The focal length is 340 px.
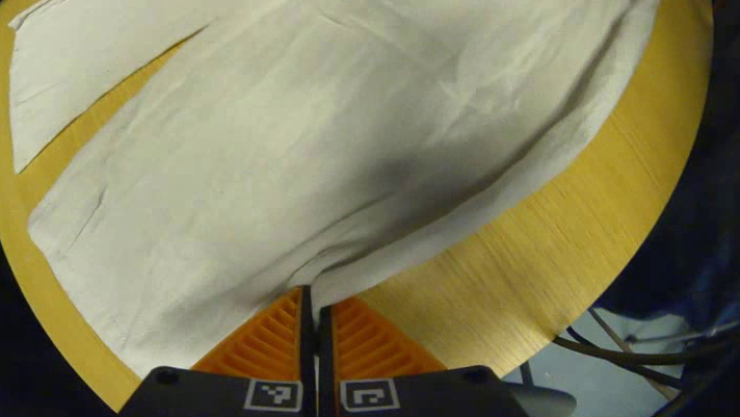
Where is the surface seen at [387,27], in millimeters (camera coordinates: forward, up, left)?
(148, 104, -12)

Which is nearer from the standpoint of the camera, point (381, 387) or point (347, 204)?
point (381, 387)

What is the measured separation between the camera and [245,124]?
147 millimetres

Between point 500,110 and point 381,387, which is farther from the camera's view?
point 500,110

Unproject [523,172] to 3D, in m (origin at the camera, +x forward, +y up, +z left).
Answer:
(0.139, 0.016, -0.070)

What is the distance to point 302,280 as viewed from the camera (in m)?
0.141

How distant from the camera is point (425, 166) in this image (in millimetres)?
145

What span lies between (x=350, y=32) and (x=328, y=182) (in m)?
0.089

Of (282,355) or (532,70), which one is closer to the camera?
(282,355)

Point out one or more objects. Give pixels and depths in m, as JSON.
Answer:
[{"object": "pale trousers", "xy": [318, 87], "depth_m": 0.147}, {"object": "round worktop", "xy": [547, 264], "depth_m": 0.146}]

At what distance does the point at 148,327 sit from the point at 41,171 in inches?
6.18

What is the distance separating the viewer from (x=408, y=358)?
9.3 centimetres

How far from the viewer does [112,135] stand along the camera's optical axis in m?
0.148

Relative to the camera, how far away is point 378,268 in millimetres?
136

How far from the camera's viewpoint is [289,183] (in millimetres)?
144

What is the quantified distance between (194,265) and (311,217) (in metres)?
0.064

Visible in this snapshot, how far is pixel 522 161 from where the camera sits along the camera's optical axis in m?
0.141

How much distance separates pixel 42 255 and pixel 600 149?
13.96 inches
